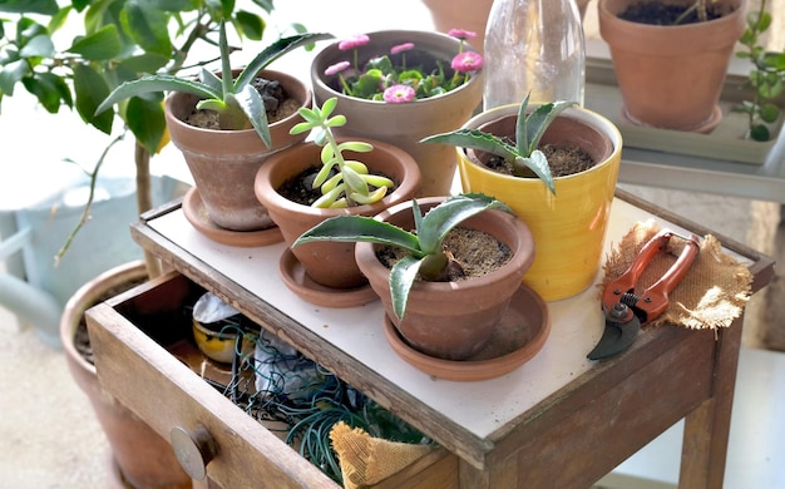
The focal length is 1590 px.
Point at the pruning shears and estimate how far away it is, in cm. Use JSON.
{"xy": [645, 301], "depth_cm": 143.7}
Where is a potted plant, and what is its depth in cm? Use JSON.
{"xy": [438, 267], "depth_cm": 134.5}
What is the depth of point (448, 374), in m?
1.373
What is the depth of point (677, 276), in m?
1.456
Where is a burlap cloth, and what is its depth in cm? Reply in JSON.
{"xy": [696, 289], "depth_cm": 145.7}
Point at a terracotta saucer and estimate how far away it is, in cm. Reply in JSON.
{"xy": [497, 350], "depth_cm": 142.1}
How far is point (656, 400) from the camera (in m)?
1.489
